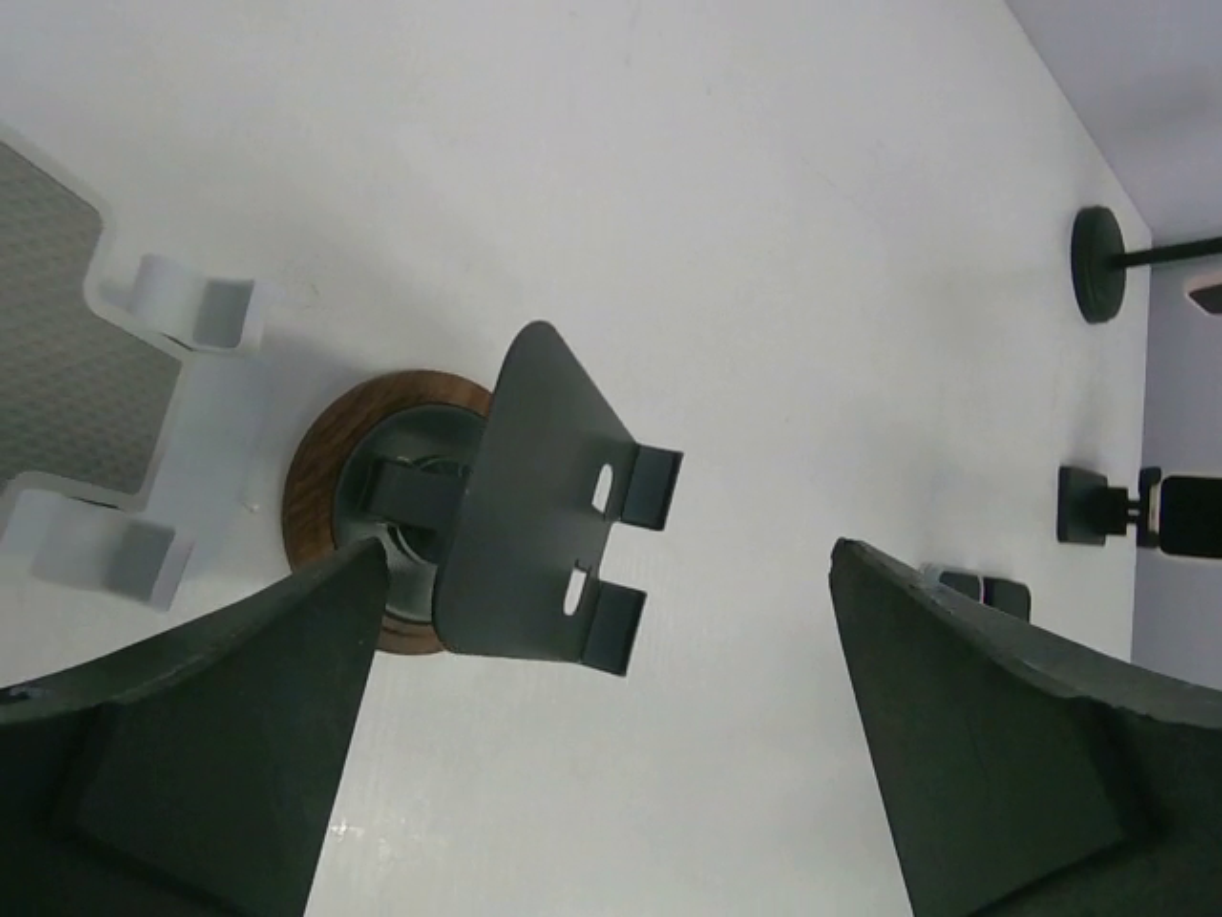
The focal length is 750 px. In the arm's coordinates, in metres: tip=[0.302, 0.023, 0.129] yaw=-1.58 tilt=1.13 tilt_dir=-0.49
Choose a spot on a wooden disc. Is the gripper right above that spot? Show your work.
Wooden disc: at (312, 482)
Spot straight below the gripper: (538, 551)
Offset right in the picture ≈ -0.014 m
Offset up in the picture ≈ 0.017 m
Picture right, in the arm's axes = (cos(yaw), sin(yaw)) = (cos(-1.58), sin(-1.58)) = (-0.009, -1.000)
Picture up, in the arm's axes = (-sin(yaw), cos(yaw)) = (1.000, -0.009)
Move = offset right × picture right + offset up × picture up = -0.014 × (-0.009, -1.000) + 0.017 × (1.000, -0.009) = (0.017, 0.014) m
Target = tip + move = (0.302, 0.023) + (0.017, 0.014) = (0.319, 0.037) m
Length of the move = √(0.017² + 0.014²) = 0.022 m
Lined up (within 0.02 m)? 0.022 ≥ 0.02, so no
